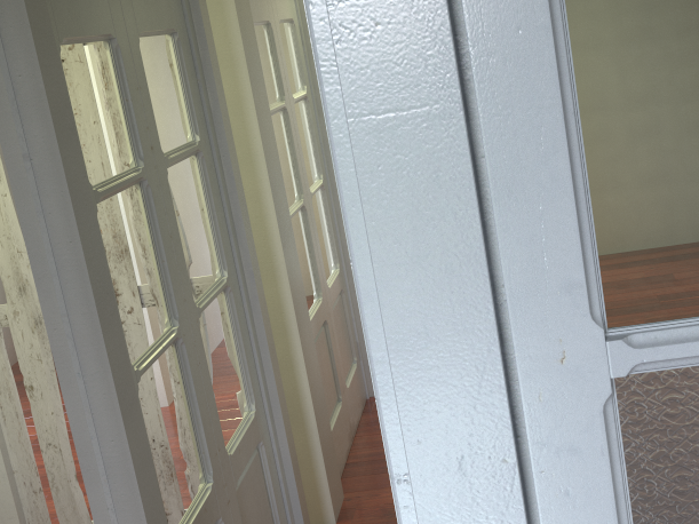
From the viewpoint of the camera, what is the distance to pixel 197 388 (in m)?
2.85

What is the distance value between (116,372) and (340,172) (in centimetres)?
153

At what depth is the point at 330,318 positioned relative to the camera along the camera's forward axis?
470 centimetres

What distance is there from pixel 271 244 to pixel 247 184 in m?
0.24

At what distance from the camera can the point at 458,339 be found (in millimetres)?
842

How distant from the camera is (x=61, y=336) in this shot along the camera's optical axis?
7.30 feet

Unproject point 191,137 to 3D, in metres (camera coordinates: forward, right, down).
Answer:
(3.17, -0.48, -0.38)

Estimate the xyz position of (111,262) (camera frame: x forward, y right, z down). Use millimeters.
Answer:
(3969, -903, 0)

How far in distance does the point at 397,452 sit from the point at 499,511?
0.33 ft

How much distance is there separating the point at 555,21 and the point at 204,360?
2278mm

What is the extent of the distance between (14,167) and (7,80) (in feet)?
0.58

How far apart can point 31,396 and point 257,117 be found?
4.80 feet

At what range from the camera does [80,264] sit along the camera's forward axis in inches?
85.7

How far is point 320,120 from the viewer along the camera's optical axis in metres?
5.03

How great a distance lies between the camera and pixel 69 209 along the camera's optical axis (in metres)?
2.15

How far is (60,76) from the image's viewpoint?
7.10 feet

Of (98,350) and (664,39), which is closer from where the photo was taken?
(664,39)

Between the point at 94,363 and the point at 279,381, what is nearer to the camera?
the point at 94,363

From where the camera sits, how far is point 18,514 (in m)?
4.25

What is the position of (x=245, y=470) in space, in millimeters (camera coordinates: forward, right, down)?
(3225, -320, 648)

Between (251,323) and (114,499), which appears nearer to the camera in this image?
(114,499)

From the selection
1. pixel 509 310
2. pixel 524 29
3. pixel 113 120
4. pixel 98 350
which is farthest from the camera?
pixel 113 120

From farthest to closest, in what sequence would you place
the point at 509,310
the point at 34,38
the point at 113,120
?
the point at 113,120 > the point at 34,38 > the point at 509,310
